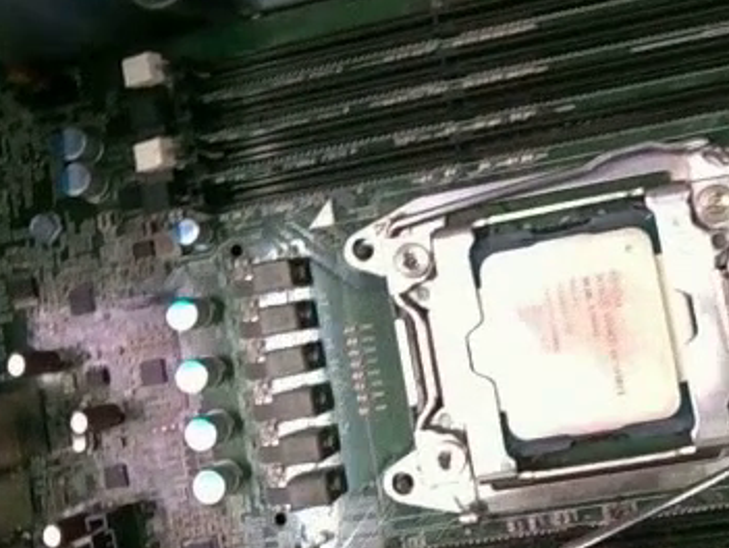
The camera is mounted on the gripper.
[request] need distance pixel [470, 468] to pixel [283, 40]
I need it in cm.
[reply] That's roughly 11.2cm.
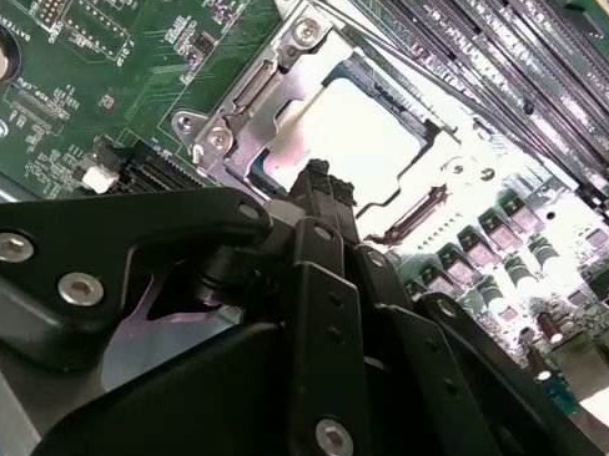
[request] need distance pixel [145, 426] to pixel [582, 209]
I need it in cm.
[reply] That's roughly 18.1cm.
